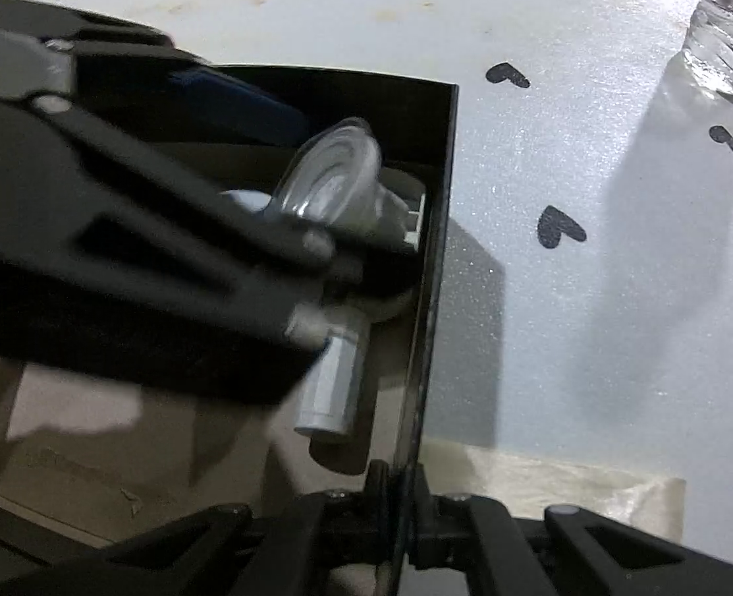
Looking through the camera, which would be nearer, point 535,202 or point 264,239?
point 264,239

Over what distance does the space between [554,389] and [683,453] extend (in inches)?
2.68

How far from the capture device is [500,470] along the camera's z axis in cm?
16.9

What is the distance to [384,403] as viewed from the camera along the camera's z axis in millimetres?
179

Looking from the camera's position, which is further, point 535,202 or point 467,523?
point 535,202

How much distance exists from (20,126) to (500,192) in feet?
0.669

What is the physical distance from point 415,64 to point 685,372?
0.227 m

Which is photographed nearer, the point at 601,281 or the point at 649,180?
the point at 601,281

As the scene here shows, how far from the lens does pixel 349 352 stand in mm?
167

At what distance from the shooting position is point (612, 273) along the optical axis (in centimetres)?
20.8

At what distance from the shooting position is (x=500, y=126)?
250 millimetres

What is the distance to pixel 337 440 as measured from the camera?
0.531 ft

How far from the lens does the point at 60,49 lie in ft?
0.335

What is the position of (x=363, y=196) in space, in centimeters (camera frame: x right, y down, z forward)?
(-0.1, -3.1, 14.9)

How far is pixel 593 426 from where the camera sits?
17.6 cm

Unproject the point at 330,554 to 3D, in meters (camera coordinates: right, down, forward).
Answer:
(-0.007, 0.048, 0.084)

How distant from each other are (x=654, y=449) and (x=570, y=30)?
29.6cm

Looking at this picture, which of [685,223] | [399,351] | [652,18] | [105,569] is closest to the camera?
[105,569]

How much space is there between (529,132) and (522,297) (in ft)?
0.343

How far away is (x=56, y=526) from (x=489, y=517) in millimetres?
175

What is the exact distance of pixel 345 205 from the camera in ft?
0.486

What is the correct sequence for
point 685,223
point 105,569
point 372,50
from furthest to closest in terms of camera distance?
point 372,50 → point 685,223 → point 105,569

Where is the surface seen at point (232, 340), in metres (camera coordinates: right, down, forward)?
(-0.021, 0.006, 0.076)
